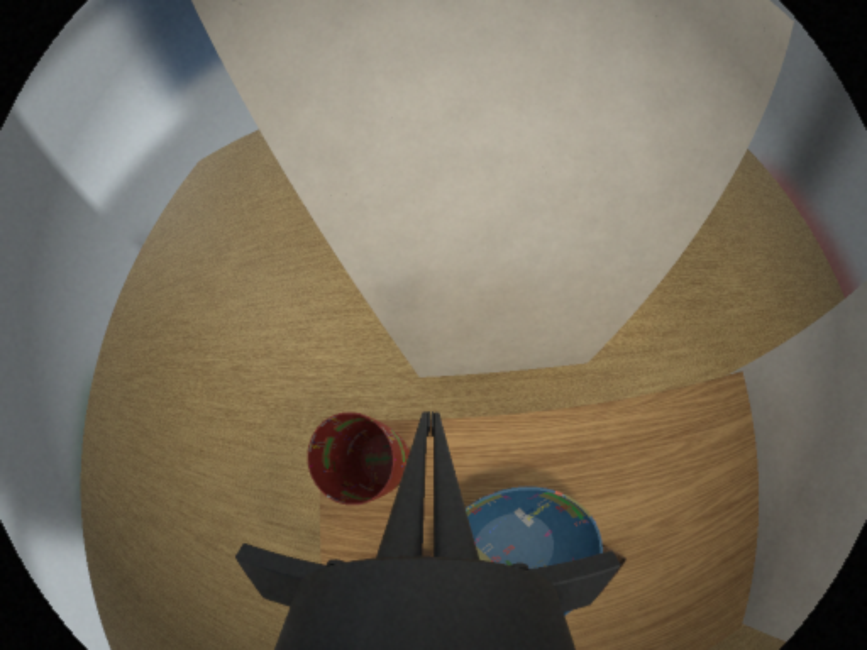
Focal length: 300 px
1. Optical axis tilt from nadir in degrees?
27 deg
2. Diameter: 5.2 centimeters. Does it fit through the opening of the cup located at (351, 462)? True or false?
true
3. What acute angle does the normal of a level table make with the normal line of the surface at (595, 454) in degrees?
0 deg
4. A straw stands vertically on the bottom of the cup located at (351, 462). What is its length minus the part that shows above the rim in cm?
12.6 centimeters
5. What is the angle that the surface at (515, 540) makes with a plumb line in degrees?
90 deg
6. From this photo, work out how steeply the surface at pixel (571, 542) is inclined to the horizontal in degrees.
46 deg
